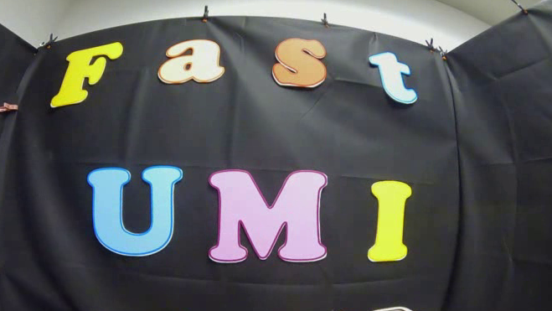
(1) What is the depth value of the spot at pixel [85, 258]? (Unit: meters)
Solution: About 0.680 meters
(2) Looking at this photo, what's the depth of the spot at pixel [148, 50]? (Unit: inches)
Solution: About 37.6 inches
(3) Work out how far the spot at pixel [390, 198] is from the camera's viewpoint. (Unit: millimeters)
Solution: About 869 millimeters
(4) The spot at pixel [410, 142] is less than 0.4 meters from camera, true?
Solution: No
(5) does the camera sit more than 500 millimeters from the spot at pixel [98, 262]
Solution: Yes
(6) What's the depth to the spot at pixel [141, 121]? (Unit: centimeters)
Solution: About 84.7 centimeters
